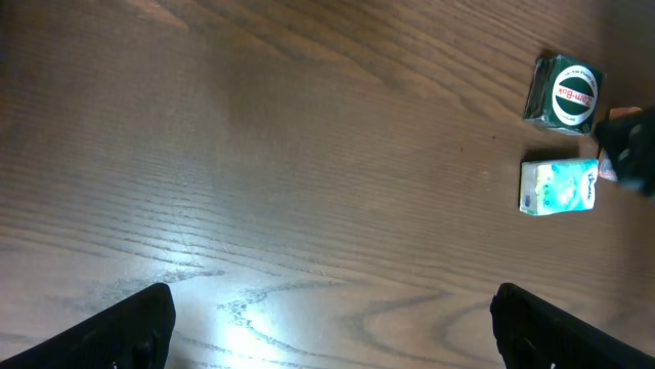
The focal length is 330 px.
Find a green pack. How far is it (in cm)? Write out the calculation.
Pixel: (567, 82)
Edge pixels: (555, 130), (573, 59)
Span in pixels = √((573 − 555)² + (130 − 59)²) = 73 px
Physical span ≈ 6.6 cm
Depth = focal length × physical span ÷ span in pixels = 330 × 6.6 ÷ 73 = 29.8 cm
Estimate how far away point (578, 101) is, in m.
0.32
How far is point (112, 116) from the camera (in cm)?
24.0
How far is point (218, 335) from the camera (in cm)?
28.4
